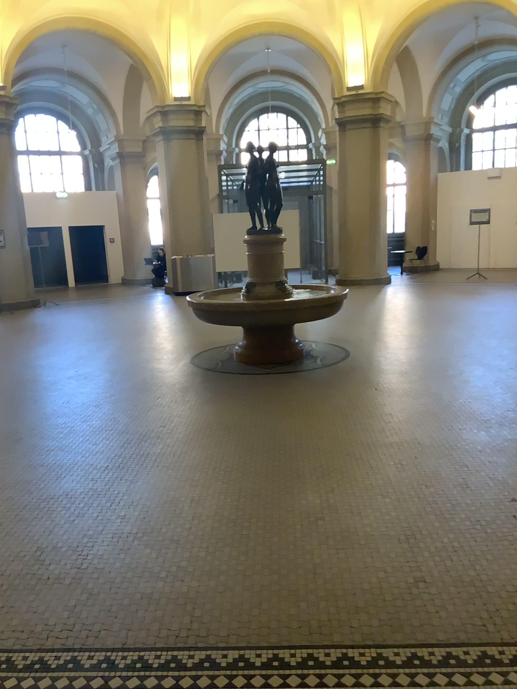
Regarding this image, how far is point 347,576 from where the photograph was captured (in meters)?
2.52

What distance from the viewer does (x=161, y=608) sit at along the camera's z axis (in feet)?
7.73

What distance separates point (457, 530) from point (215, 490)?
1.39 metres

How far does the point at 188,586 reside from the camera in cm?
250

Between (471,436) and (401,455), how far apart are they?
0.63 metres

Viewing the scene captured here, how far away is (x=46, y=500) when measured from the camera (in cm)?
338

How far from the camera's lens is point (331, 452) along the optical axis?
3934mm

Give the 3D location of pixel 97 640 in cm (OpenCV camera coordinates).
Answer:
(-61, 116, 218)

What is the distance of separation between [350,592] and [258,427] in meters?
2.14

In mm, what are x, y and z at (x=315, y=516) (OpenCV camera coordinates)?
(308, 962, 3057)

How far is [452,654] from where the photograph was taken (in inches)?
80.4

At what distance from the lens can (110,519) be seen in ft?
10.2

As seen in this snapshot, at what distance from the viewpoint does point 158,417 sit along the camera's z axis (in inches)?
190

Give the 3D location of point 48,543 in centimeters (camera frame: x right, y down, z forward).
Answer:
(-106, 105, 290)

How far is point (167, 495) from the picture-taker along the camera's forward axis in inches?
134

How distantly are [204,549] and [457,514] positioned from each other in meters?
1.33
